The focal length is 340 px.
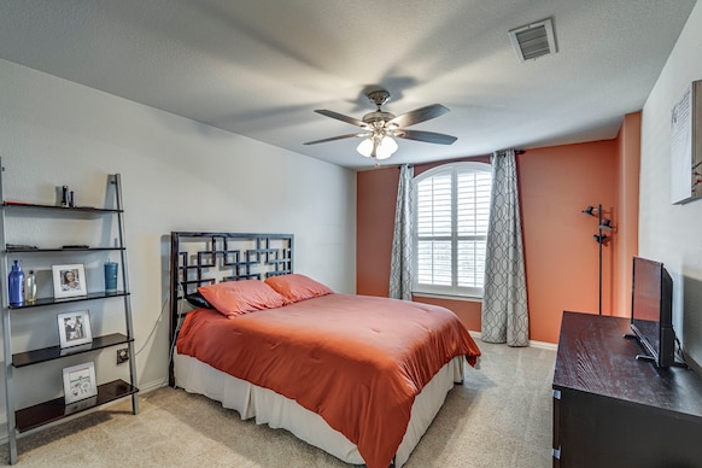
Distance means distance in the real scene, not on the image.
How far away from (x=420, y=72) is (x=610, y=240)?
326cm

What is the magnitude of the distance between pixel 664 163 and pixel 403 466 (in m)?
2.60

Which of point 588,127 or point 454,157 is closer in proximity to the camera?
point 588,127

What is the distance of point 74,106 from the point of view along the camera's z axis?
2594mm

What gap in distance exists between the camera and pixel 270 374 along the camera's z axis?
7.76 ft

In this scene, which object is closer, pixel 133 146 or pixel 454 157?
pixel 133 146

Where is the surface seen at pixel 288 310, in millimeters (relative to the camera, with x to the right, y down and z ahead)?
(-585, 719, 3178)

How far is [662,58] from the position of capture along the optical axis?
2.27 m

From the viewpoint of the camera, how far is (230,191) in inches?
149

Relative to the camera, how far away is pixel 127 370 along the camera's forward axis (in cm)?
289

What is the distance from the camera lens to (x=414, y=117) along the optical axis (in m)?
2.42

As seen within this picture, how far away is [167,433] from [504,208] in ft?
14.3

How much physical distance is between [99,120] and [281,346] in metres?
2.34

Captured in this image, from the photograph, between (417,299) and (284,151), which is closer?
(284,151)

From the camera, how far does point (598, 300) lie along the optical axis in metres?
4.17

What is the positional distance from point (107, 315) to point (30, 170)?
122cm

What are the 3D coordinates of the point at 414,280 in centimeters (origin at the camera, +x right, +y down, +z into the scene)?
(98, 73, 538)

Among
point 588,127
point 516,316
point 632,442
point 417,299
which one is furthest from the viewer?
point 417,299

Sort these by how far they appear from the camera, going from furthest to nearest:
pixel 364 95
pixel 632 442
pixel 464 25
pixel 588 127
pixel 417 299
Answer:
pixel 417 299 → pixel 588 127 → pixel 364 95 → pixel 464 25 → pixel 632 442

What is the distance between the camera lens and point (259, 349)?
8.19ft

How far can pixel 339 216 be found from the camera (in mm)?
5576

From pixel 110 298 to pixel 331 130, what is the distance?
8.53 ft

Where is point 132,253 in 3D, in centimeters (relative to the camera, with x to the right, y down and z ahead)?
(-191, 17, 293)
